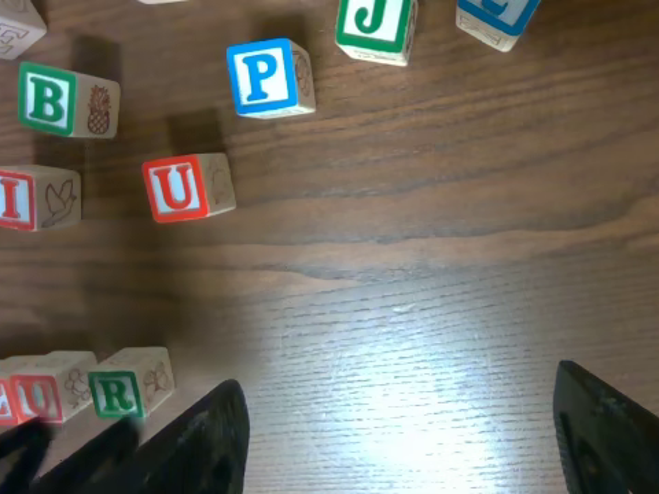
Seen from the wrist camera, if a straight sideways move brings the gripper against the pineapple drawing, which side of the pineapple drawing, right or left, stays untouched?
left
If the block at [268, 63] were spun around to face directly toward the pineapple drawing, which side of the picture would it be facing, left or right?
left
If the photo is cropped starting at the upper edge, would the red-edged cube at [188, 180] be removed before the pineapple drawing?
no
